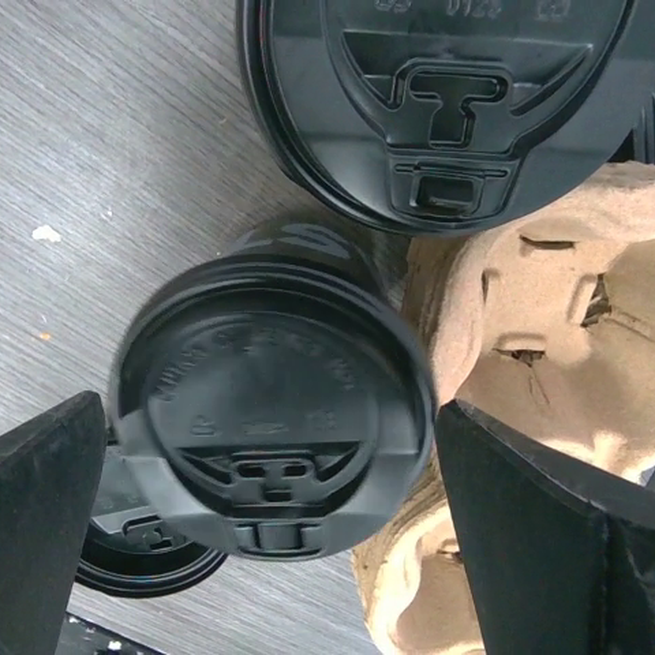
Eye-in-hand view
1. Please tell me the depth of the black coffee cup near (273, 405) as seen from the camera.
Maybe 13.5 centimeters.
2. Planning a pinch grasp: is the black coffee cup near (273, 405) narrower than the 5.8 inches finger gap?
Yes.
